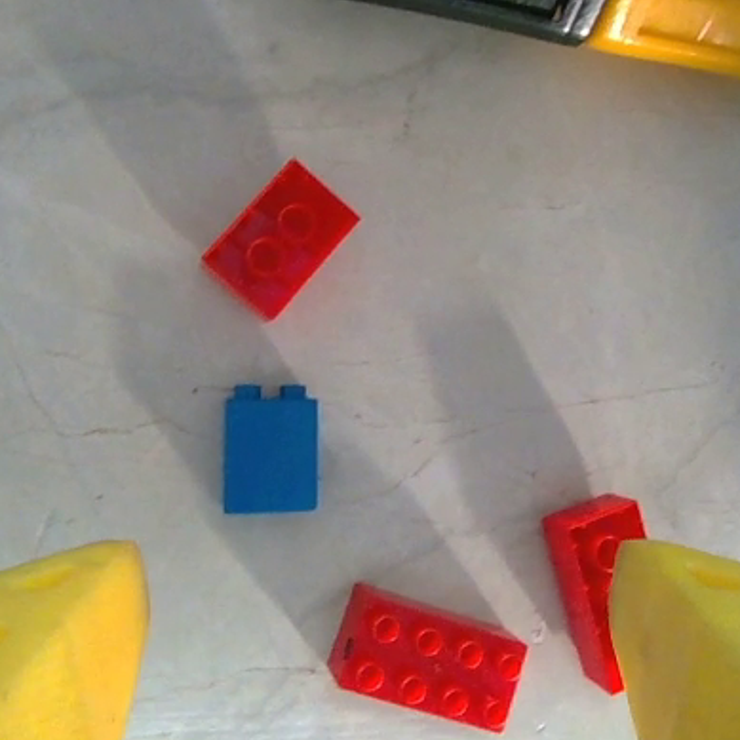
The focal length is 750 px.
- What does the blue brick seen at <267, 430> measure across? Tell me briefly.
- About 3.1 centimeters across.
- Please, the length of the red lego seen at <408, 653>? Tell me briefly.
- Maybe 6.6 centimeters.
